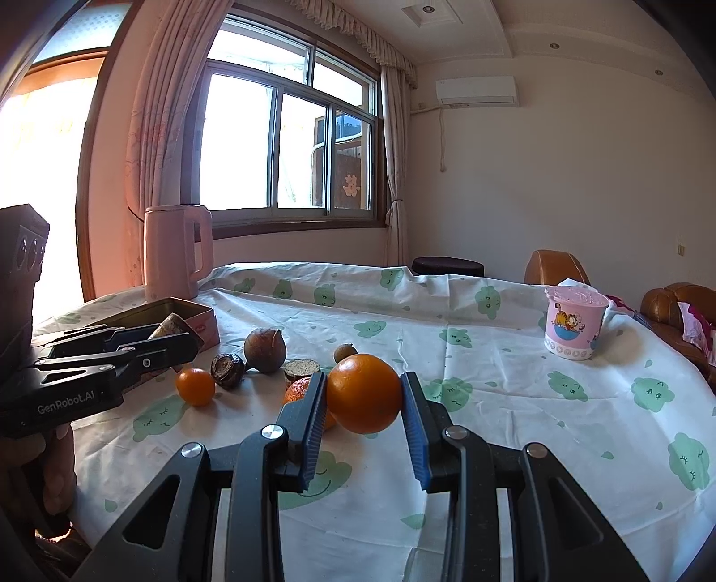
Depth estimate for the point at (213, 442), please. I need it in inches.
6.7 inches

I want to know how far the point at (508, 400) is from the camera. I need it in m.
0.226 meters

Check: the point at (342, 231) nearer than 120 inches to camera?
yes

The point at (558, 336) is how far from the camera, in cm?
30.4 centimeters

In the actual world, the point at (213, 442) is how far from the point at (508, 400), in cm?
26.1 centimeters

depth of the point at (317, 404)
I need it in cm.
9.4 centimeters

